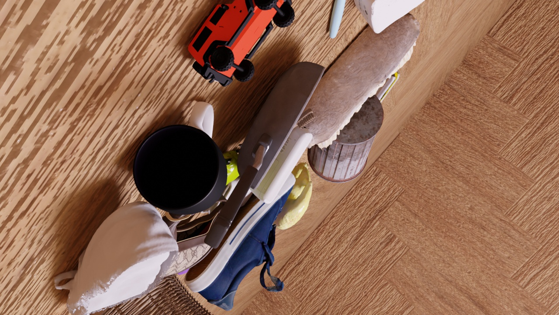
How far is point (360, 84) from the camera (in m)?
0.636
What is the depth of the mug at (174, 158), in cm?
42.5
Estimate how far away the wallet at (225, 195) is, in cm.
69.1
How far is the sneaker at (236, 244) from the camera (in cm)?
73.6
